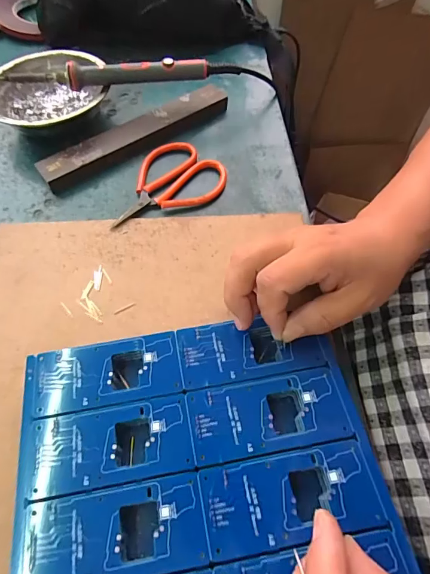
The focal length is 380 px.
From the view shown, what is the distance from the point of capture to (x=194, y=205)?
33.8 cm

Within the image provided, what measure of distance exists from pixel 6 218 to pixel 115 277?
0.404ft

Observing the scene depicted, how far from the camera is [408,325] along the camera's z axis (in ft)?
0.897

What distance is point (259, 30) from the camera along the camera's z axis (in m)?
0.462

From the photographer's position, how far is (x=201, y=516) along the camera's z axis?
212 millimetres

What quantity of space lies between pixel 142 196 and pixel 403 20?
711mm

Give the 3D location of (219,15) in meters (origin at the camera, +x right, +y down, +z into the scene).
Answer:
(0.004, -0.347, 0.450)

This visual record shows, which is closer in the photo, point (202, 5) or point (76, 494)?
point (76, 494)

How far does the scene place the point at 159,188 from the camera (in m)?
0.343

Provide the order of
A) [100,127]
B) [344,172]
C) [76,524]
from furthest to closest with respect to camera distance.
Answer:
1. [344,172]
2. [100,127]
3. [76,524]

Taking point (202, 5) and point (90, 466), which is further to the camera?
point (202, 5)

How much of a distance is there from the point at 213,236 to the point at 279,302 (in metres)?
0.112

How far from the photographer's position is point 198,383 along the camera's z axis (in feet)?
0.802

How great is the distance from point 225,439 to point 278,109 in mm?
343

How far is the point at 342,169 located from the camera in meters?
1.011

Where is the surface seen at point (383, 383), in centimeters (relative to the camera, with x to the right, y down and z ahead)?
(11.4, 6.3, 28.1)

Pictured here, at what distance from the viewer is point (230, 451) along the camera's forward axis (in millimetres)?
227

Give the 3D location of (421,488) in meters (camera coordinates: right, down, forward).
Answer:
(0.120, 0.114, 0.249)

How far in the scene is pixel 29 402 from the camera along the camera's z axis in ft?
0.767

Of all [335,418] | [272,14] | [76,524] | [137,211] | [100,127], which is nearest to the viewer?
[76,524]

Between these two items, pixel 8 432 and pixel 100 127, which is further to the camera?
pixel 100 127

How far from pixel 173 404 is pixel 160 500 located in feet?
0.157

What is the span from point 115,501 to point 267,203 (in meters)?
0.251
